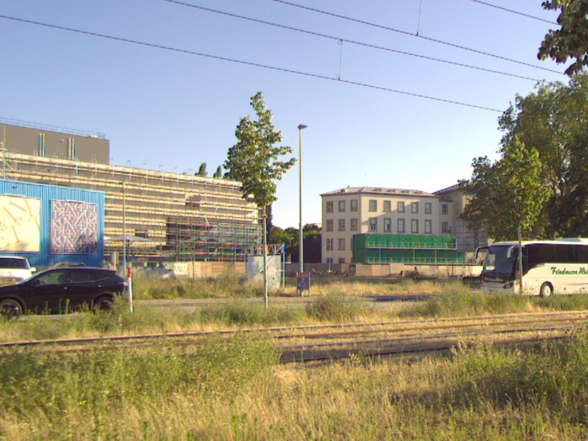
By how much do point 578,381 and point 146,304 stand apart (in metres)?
11.1

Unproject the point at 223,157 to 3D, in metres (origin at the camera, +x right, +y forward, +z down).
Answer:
(-1.96, 17.80, -1.71)

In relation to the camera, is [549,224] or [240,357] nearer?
[240,357]

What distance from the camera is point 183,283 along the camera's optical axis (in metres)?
30.6

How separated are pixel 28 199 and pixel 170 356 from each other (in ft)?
170

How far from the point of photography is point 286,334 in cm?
1182

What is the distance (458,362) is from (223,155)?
1185 centimetres

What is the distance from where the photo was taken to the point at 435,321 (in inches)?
544

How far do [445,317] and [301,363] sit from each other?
26.1ft

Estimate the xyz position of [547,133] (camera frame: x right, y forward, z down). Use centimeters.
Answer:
(2936, 6878, -975)

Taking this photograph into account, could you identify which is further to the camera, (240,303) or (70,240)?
(70,240)

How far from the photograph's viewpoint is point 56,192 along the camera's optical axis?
55211mm

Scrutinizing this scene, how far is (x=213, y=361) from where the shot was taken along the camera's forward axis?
7.03 m

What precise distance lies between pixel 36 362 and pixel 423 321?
32.9 ft

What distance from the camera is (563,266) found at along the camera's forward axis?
33.9 meters

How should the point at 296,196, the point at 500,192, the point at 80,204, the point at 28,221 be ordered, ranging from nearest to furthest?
the point at 500,192 < the point at 296,196 < the point at 28,221 < the point at 80,204

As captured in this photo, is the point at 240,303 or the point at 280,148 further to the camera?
the point at 280,148

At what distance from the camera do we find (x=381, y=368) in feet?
26.3

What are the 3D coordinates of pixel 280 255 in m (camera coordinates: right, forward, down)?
(-0.69, 34.91, 1.97)

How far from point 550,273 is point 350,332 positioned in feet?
83.0

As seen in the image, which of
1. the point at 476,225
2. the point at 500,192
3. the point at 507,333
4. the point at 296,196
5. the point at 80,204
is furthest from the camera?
the point at 476,225

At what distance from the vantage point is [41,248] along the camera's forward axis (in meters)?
53.9

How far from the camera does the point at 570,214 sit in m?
55.2
